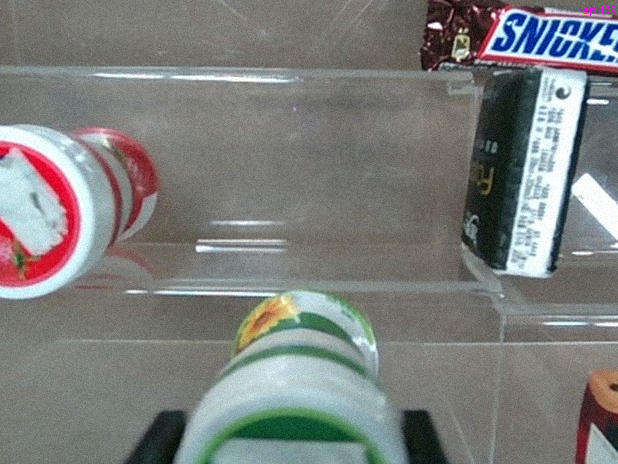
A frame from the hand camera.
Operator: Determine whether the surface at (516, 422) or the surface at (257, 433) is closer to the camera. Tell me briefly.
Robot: The surface at (257, 433).
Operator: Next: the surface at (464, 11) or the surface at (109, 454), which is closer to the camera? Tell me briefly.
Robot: That's the surface at (109, 454).
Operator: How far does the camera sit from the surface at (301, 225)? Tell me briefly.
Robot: That's 35.2cm.
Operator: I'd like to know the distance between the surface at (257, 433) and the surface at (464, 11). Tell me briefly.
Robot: My estimate is 24.6cm.
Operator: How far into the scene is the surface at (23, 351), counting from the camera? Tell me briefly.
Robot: About 22.6cm from the camera.
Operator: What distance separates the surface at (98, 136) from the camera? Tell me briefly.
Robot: Roughly 23.8cm from the viewpoint.
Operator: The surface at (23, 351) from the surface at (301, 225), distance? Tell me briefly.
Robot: Roughly 17.2cm.
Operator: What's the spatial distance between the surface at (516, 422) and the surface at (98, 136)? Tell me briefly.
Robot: That's roughly 20.2cm.
